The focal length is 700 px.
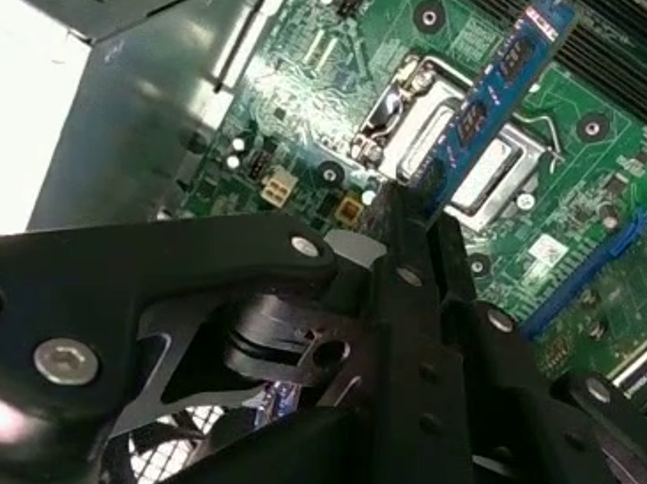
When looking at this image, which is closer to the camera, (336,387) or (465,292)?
(336,387)

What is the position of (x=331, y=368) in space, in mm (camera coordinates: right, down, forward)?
(1, 21, 116)

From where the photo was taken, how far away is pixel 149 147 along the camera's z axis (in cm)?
23.9

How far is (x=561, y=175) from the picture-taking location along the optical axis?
0.908ft

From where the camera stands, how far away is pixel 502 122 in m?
0.15

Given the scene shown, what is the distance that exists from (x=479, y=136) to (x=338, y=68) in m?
0.14

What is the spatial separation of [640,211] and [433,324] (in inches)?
7.31

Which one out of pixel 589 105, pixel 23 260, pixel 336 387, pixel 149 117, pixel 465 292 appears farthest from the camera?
pixel 589 105

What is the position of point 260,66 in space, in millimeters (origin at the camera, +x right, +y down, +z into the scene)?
(-24, -69, 282)

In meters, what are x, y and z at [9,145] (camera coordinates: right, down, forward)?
(-0.067, -0.020, 0.154)

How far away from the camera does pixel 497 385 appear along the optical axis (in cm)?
10.8

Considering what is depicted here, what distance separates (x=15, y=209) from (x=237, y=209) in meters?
0.16

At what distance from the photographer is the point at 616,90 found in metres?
0.26

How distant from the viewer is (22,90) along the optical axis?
0.481 ft

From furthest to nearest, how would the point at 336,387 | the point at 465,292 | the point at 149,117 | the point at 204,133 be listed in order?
the point at 204,133, the point at 149,117, the point at 465,292, the point at 336,387

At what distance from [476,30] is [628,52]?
0.181 ft

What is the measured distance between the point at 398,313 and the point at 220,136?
20.3cm

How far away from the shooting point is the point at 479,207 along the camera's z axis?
28.5 cm

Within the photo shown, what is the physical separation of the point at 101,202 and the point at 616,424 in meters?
0.16

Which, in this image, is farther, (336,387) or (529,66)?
(529,66)

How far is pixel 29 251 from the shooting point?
3.45 inches

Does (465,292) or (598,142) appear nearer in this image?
(465,292)

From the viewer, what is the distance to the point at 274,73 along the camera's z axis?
28.2cm
